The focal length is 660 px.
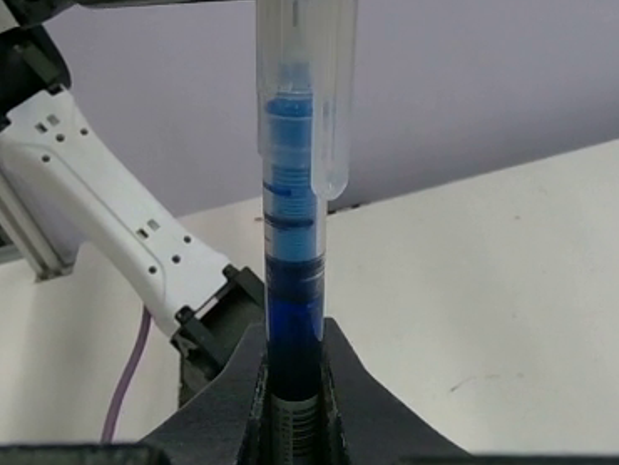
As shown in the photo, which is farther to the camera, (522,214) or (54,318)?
(54,318)

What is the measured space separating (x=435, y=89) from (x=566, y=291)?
260 millimetres

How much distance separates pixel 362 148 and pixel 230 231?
0.586ft

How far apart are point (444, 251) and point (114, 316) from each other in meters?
0.352

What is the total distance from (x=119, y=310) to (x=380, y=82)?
371 mm

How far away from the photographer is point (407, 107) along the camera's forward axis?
72.6cm

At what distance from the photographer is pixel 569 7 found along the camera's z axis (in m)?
0.672

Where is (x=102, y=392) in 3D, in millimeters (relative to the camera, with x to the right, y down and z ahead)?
(-198, 153, 626)

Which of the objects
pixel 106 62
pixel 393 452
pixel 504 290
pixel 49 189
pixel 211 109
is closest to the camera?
pixel 393 452

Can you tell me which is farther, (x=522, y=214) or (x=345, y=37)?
(x=522, y=214)

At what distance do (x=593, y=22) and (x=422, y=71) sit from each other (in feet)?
0.599

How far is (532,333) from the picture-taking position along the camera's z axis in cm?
56.7

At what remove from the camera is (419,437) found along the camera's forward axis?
8.4 centimetres

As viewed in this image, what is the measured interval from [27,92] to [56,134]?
0.120 ft

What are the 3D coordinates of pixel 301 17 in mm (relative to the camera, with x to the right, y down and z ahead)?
(-1, -28, 87)

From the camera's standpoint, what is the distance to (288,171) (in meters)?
0.094

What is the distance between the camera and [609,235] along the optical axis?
62.8cm

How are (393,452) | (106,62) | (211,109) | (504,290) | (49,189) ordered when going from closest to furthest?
(393,452) → (49,189) → (504,290) → (106,62) → (211,109)

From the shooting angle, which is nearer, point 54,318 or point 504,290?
point 504,290

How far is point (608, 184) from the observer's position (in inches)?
26.69

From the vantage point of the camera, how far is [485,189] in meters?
0.719

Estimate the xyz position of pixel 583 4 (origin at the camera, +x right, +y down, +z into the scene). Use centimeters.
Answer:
(27.9, -23.3, 67.0)

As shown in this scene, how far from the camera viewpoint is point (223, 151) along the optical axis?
742 mm
